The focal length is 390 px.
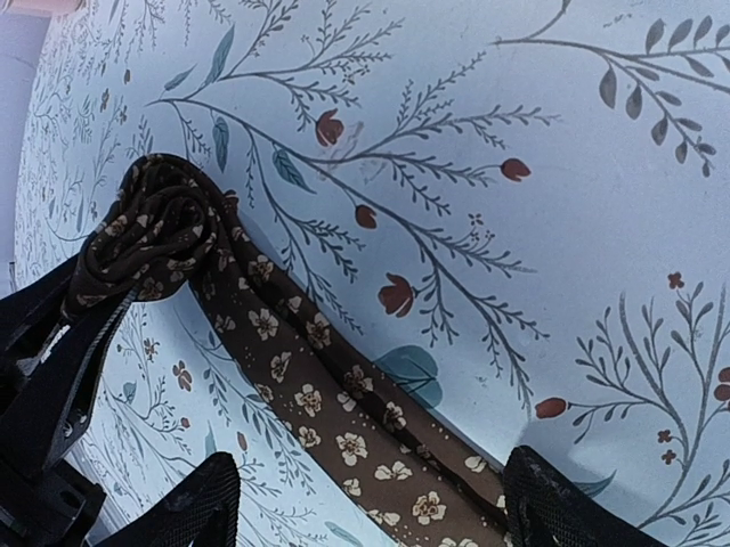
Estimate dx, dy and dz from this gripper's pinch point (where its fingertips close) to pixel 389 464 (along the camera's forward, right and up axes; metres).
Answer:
(0.016, 0.006, -0.007)

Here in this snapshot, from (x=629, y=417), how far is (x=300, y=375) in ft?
0.32

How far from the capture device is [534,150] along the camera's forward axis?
0.09 meters

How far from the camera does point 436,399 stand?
0.348 feet

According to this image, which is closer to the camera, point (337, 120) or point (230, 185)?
point (337, 120)

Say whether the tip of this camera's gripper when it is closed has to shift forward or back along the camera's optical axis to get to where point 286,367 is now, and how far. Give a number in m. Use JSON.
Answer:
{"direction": "forward", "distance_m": 0.030}

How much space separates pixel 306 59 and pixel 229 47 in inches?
1.87

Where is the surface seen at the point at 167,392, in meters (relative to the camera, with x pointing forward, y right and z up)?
(0.189, -0.111, -0.068)

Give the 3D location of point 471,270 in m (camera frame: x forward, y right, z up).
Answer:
(0.098, 0.027, 0.000)

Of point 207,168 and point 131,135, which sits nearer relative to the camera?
point 207,168

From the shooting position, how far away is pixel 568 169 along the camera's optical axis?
82mm

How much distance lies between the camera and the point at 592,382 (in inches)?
3.27

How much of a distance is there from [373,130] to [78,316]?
111 millimetres

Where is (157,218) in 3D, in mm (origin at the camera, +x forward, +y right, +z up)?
(121, -72, 18)

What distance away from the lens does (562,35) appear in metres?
0.08

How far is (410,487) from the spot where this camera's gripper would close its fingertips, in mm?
23

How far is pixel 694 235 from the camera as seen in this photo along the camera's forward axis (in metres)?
0.07

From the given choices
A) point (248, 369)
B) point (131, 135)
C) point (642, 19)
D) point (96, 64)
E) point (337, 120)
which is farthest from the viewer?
point (96, 64)

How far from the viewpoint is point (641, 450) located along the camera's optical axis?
76 mm

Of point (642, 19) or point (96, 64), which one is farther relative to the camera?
point (96, 64)

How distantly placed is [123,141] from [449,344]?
215 mm

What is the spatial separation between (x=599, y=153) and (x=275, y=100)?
0.10 metres

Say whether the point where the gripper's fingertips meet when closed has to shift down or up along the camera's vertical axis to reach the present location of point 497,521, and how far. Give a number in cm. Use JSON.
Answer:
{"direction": "down", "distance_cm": 2.4}

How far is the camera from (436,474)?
0.10 metres

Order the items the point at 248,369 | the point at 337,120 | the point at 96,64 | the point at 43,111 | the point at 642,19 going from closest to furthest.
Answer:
the point at 642,19, the point at 337,120, the point at 248,369, the point at 96,64, the point at 43,111

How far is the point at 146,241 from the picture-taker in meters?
0.11
